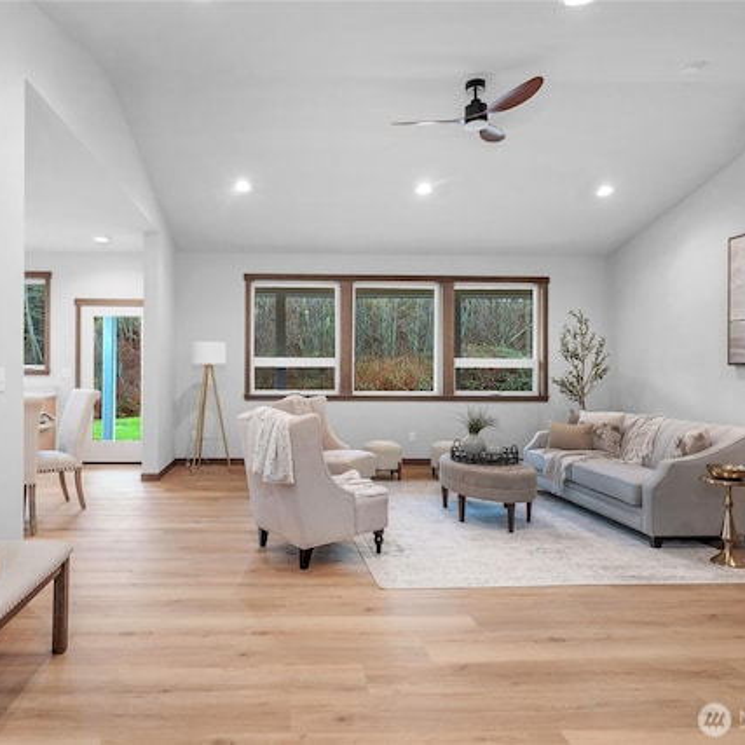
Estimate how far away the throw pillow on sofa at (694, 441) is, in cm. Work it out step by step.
Edge pixels: (671, 452), (712, 440)
Real span ≈ 31.3 cm
Span in the image = √((712 − 671)² + (452 − 440)²) = 43 px
Focal length ≈ 550 px
Depth = focal length × real span / span in the image = 550 × 31.3 / 43 = 400.3 cm
